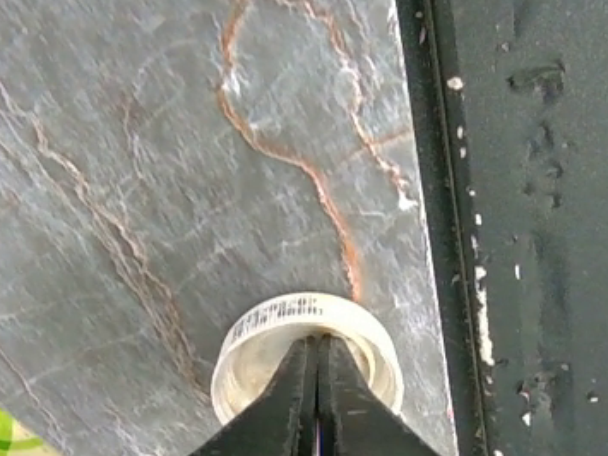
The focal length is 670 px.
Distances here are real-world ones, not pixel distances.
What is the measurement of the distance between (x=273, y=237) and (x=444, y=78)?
0.151 feet

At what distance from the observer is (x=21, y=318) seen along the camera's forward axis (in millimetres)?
150

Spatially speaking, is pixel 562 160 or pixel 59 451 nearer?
pixel 562 160

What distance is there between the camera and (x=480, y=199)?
0.435ft

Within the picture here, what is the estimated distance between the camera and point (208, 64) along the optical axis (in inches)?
4.85

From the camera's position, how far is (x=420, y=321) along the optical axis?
14.7 cm

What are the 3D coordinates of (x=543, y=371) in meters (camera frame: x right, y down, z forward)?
(0.055, 0.033, 0.151)

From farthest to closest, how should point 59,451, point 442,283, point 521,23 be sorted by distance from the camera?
1. point 59,451
2. point 442,283
3. point 521,23

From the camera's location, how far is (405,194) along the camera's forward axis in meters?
0.133

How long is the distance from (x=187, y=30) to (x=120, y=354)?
7.5cm

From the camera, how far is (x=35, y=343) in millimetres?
153

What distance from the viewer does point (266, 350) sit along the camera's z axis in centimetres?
14.9

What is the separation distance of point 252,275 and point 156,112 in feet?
0.127

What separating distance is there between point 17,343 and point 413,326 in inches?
3.53

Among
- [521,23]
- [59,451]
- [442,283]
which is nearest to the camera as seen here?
[521,23]

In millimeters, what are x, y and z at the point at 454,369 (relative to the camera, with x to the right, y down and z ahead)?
(35, 33, 153)

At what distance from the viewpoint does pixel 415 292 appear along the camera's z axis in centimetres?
14.3

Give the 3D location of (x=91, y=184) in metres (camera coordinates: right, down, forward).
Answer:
(-0.042, -0.008, 0.135)

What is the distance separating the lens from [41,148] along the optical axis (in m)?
0.132

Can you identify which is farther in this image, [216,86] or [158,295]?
[158,295]

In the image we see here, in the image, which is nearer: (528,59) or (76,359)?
(528,59)

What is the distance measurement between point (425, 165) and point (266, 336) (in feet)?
0.167

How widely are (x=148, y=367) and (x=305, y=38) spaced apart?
0.083m
